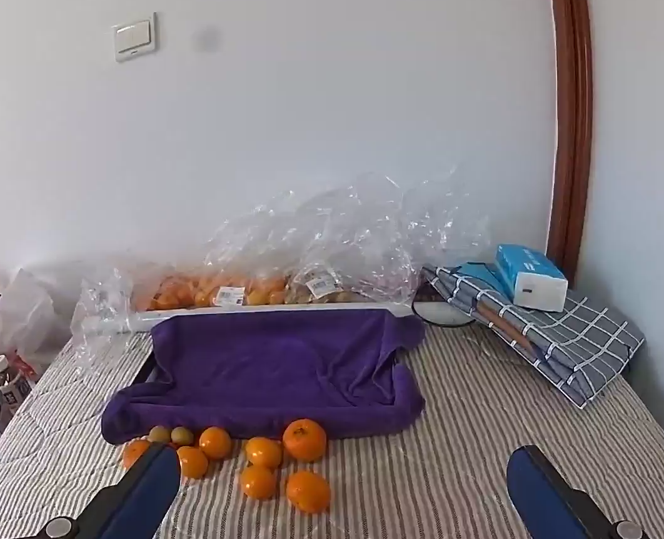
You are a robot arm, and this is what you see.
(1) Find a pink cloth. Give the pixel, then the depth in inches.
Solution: Not visible.
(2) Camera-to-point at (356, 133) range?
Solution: 25.6 inches.
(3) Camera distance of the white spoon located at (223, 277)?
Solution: Not in frame.
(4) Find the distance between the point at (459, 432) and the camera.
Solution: 14.5 inches.
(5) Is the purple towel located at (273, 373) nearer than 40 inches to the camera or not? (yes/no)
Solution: Yes.
